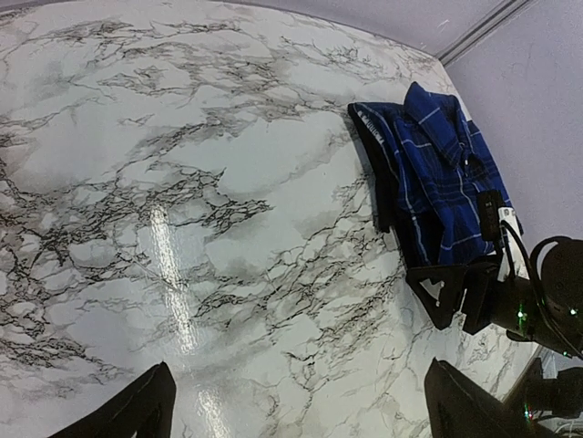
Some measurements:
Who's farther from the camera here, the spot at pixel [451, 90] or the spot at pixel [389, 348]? The spot at pixel [451, 90]
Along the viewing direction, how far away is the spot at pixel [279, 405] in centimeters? Approx. 23.3 centimetres
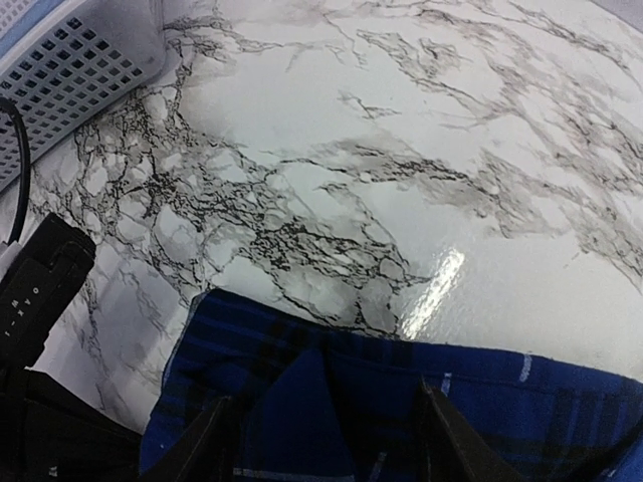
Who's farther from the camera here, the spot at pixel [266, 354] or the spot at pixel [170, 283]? The spot at pixel [170, 283]
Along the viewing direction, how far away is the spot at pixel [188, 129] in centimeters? Approx. 20.4 centimetres
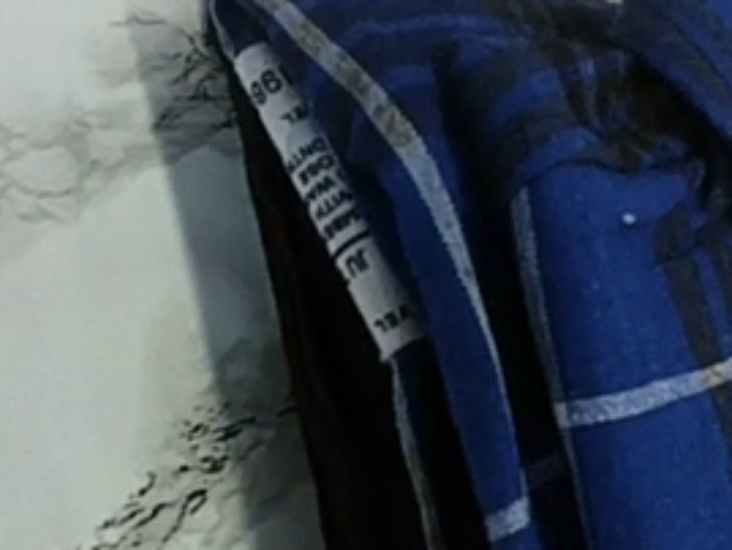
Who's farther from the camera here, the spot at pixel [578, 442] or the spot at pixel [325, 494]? The spot at pixel [325, 494]
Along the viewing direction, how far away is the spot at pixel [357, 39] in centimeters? Approx. 12.9 centimetres
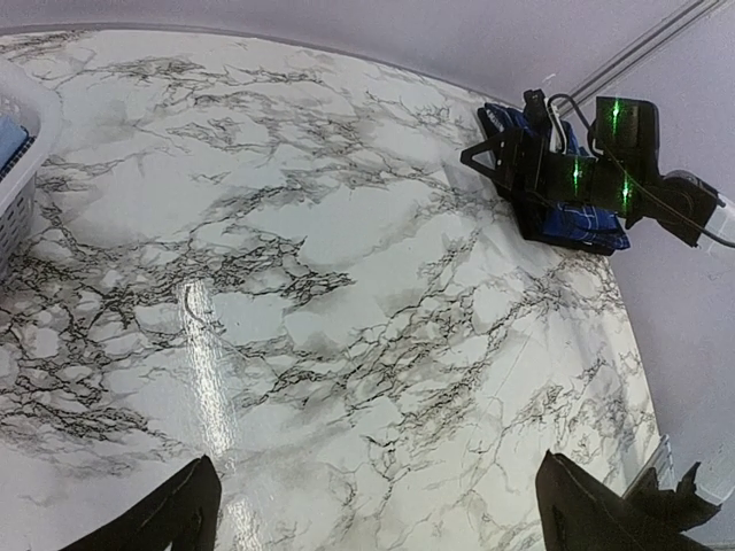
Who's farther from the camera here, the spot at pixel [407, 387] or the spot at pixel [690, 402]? The spot at pixel [690, 402]
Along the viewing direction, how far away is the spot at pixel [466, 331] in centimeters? Approx. 38.9 centimetres
